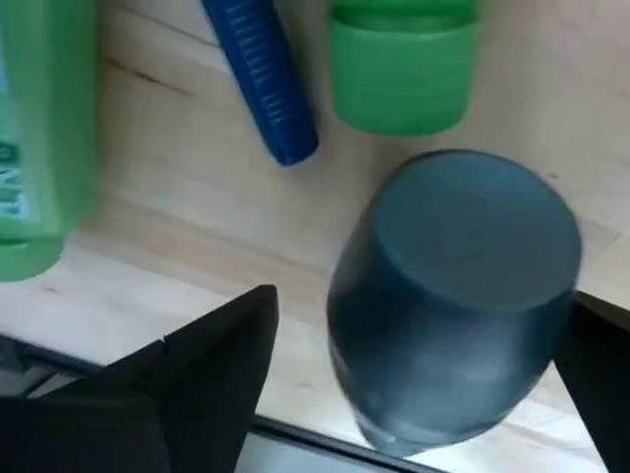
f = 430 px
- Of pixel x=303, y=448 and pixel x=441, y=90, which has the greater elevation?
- Pixel x=441, y=90 is higher.
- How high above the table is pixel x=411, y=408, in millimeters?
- It's 37 mm up.
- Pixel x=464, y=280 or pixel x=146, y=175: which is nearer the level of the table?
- It's pixel x=146, y=175.
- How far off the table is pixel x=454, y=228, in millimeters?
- It's 17 mm up.
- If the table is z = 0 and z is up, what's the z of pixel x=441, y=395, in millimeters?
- It's 36 mm up.
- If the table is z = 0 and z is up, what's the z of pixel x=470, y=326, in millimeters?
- It's 32 mm up.
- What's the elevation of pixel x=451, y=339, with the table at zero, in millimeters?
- It's 33 mm up.
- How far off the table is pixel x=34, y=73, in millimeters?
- It's 22 mm up.
